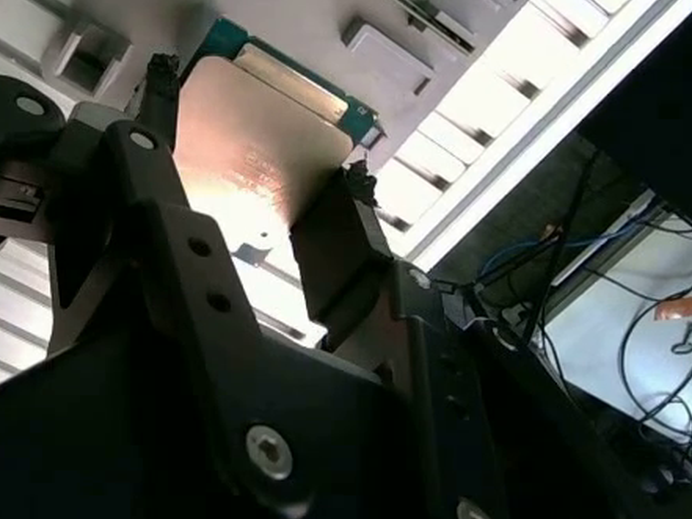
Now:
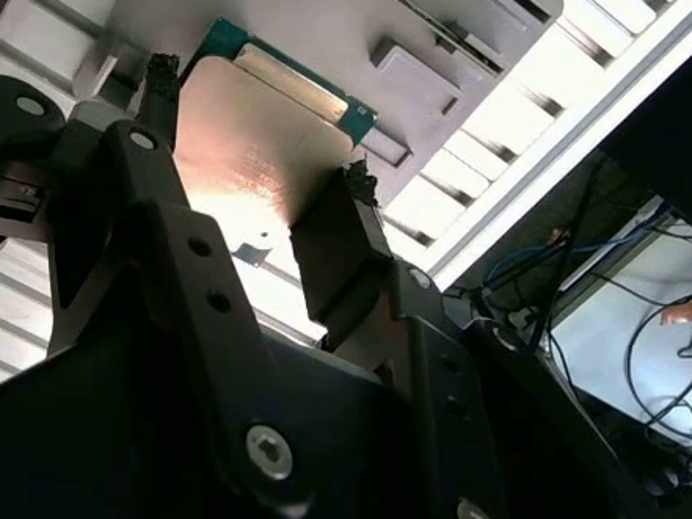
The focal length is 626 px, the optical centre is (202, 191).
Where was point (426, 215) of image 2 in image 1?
[401, 200]
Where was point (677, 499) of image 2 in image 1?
[671, 496]
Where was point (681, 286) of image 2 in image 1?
[675, 281]
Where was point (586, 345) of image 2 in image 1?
[579, 341]
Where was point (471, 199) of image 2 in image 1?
[448, 184]
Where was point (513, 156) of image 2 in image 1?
[489, 139]
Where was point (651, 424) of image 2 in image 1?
[645, 420]
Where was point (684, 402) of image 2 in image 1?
[679, 398]
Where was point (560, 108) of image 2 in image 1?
[537, 90]
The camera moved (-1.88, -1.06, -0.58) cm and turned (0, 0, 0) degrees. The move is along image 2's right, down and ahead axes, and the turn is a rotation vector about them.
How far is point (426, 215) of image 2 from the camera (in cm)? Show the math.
Same point in image 1: (401, 200)
Lens distortion: small
Corrected for the turn = (401, 200) rotated by (0, 0, 0) degrees = (401, 200)
Shift in x = 401 - 426 = -25 px
Pixels from centre = 401 - 202 = 199 px
Depth = (focal length * move right - pixels from centre * move ahead) / shift = (626 * (-1.88) - 199 * (-0.58)) / (-25) = (-1176.88 - (-115.42)) / (-25) = -1061.46 / (-25) = 42.5 cm
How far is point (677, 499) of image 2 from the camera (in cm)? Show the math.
Same point in image 1: (671, 496)
Lens distortion: too large to triangulate
Estimated depth ~ 171.4 cm
